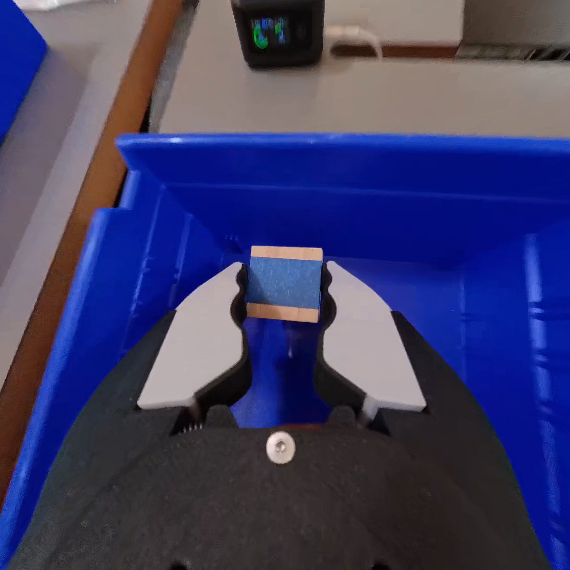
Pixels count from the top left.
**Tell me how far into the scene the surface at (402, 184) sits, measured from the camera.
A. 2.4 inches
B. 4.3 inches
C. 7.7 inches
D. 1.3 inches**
B

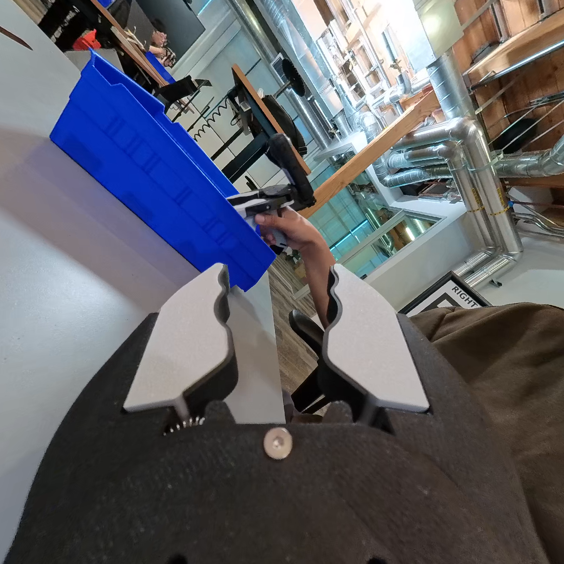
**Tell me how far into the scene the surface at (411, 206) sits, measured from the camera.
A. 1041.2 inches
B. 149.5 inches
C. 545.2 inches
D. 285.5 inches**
B

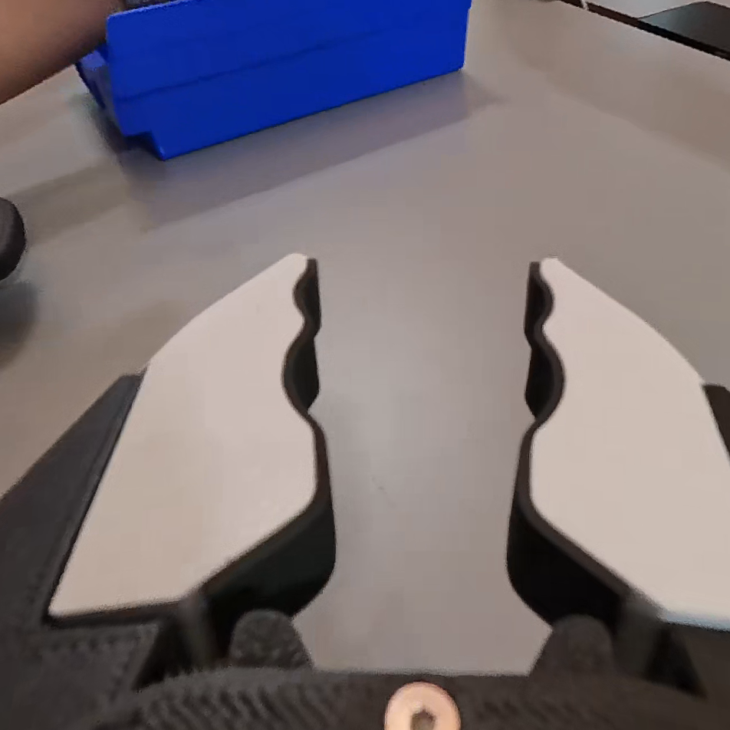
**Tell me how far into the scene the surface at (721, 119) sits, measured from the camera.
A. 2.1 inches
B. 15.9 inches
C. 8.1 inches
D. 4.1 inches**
B

